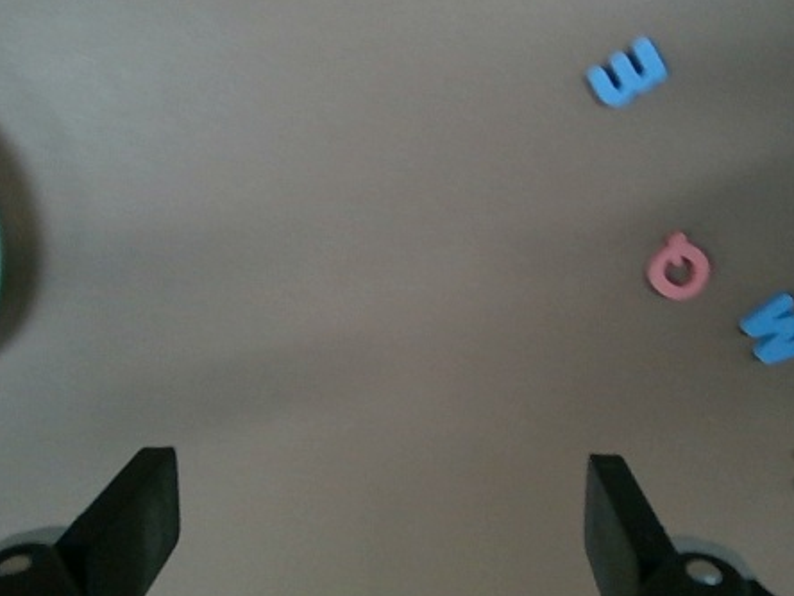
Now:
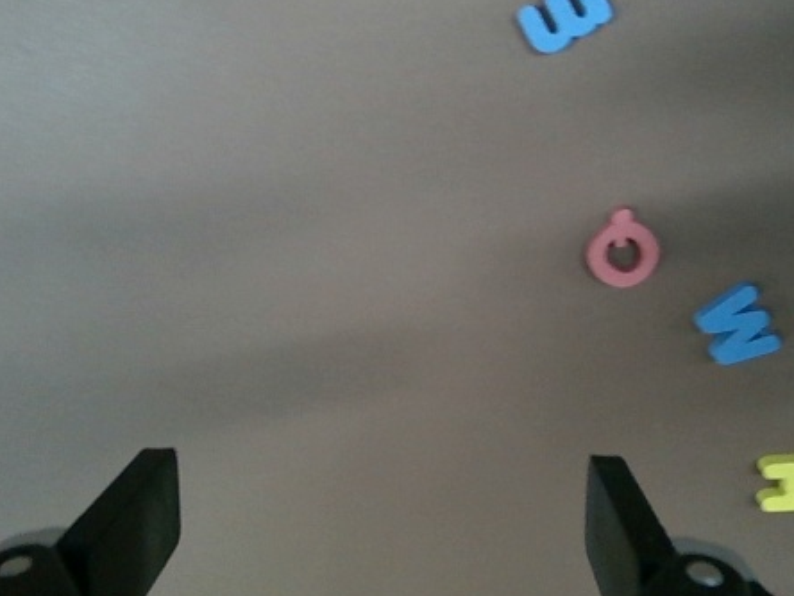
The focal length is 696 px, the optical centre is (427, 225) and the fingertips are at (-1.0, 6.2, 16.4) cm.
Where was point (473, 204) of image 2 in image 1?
[548, 232]
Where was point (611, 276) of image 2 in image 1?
[668, 290]
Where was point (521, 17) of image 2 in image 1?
[589, 74]
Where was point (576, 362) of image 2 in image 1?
[639, 365]
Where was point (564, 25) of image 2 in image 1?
[626, 81]
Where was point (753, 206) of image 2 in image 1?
[788, 228]
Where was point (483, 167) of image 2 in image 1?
[558, 200]
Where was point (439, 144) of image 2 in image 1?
[519, 181]
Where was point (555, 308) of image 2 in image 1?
[620, 319]
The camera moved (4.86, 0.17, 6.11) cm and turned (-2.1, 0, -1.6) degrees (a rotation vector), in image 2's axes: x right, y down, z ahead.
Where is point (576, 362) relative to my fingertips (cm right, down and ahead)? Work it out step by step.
Match in image 1: (639, 365)
Lens distortion: small
Corrected for the turn = (639, 365) rotated by (2.1, 0, 1.6) degrees = (634, 344)
Parallax in x = 634 - 576 = 58 px
Pixels from centre = 634 - 427 = 207 px
Depth = (focal length · move right - pixels from centre · move ahead) / parallax = (696 · 4.86 - 207 · 6.11) / 58 = (3382.56 - 1264.77) / 58 = 2117.79 / 58 = 36.5 cm
Right of the camera = (x - centre x) · depth / focal length = (576 - 427) · 36.5 / 696 = 7.8 cm
Down from the camera = (y - centre y) · depth / focal length = (362 - 225) · 36.5 / 696 = 7.2 cm
Offset = (right, down, depth) - fingertips = (7.8, 7.2, 36.5) - (-1.0, 6.2, 16.4) = (8.8, 1.0, 20.1) cm
If I closed now, would that point be between the fingertips? no
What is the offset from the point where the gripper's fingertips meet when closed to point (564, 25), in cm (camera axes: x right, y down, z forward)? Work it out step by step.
Match in image 1: (626, 81)
Lens distortion: small
Corrected for the turn = (626, 81) rotated by (2.1, 0, 1.6) degrees = (632, 60)
Parallax in x = 632 - 564 = 68 px
Pixels from centre = 632 - 427 = 205 px
Depth = (focal length · move right - pixels from centre · move ahead) / parallax = (696 · 4.86 - 205 · 6.11) / 68 = (3382.56 - 1252.55) / 68 = 2130.01 / 68 = 31.3 cm
Right of the camera = (x - centre x) · depth / focal length = (564 - 427) · 31.3 / 696 = 6.2 cm
Down from the camera = (y - centre y) · depth / focal length = (25 - 225) · 31.3 / 696 = -9.0 cm
Offset = (right, down, depth) - fingertips = (6.2, -9.0, 31.3) - (-1.0, 6.2, 16.4) = (7.2, -15.2, 14.9) cm
If I closed now, would that point be between the fingertips? no
